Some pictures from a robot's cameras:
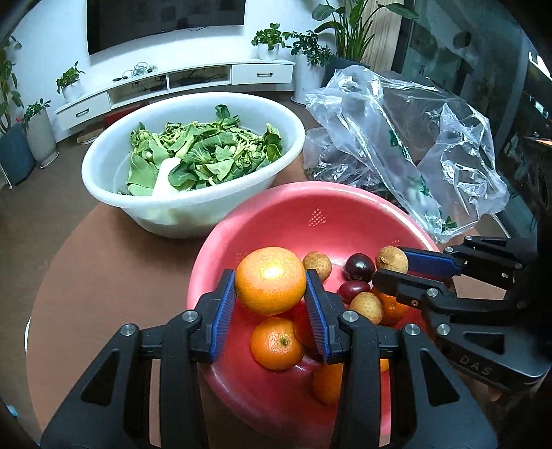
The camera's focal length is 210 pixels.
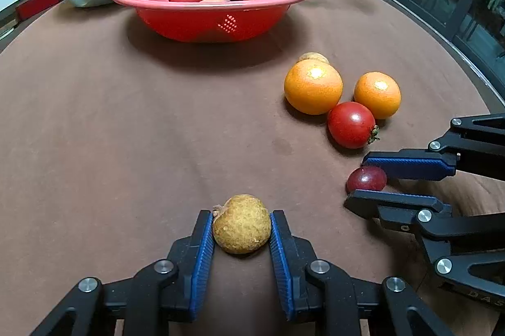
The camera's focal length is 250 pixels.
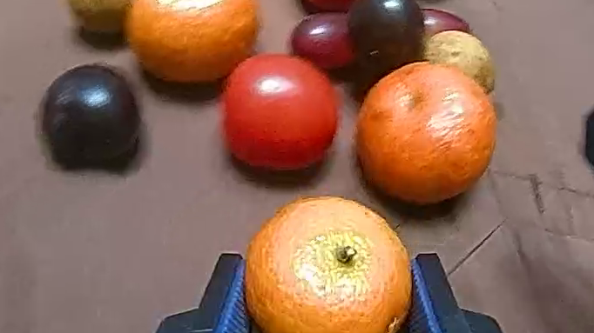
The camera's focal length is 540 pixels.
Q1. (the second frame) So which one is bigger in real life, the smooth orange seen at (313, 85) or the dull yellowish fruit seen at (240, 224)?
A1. The smooth orange

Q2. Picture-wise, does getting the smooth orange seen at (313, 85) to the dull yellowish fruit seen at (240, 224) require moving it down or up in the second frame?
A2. Down

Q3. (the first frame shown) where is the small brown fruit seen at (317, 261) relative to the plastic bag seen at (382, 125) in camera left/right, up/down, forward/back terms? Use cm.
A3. 6.8 centimeters to the left / 12.3 centimeters down / 0.0 centimeters forward

